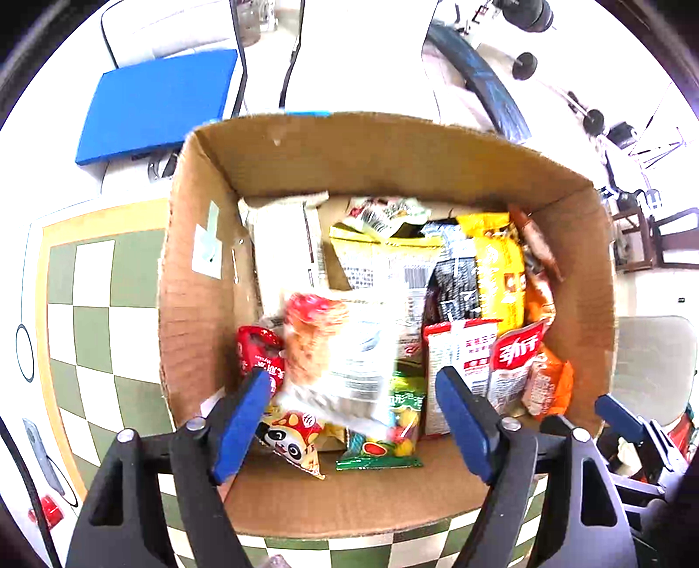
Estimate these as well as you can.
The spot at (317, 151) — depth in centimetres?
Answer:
I'd say 15.8 cm.
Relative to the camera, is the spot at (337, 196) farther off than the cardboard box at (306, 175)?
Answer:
yes
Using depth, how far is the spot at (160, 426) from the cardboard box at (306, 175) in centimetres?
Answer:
That's roughly 28.2 cm.
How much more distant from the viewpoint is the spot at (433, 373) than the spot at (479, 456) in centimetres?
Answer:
Depth difference is 12.8 cm.
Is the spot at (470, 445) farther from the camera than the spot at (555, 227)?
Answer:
no
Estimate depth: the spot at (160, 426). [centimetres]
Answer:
Its depth is about 20.1 cm.
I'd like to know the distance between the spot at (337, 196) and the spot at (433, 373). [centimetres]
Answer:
Around 16.8 cm.
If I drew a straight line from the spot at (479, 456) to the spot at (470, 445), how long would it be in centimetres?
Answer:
About 0.7 cm apart.
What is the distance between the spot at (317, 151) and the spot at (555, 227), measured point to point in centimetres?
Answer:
roughly 25.0 cm
